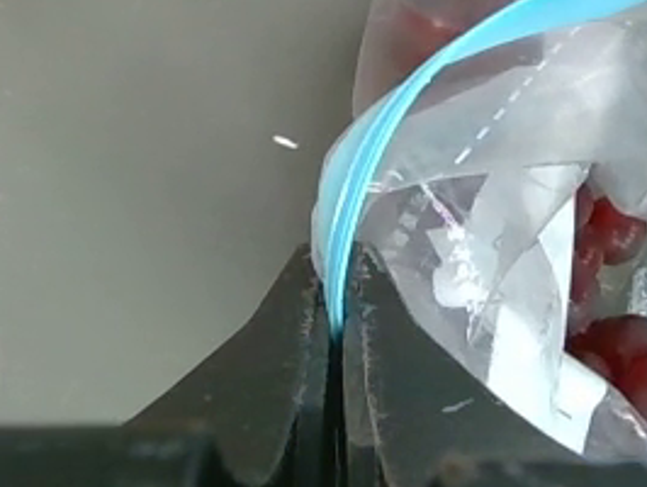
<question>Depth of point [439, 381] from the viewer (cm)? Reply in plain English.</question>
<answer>Looks like 10 centimeters.</answer>
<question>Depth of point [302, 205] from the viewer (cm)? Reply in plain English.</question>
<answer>Looks like 30 centimeters.</answer>
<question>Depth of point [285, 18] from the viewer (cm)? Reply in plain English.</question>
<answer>Looks like 30 centimeters.</answer>
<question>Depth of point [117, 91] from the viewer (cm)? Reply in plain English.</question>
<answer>Looks like 30 centimeters.</answer>
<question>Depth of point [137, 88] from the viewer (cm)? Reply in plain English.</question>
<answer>Looks like 30 centimeters.</answer>
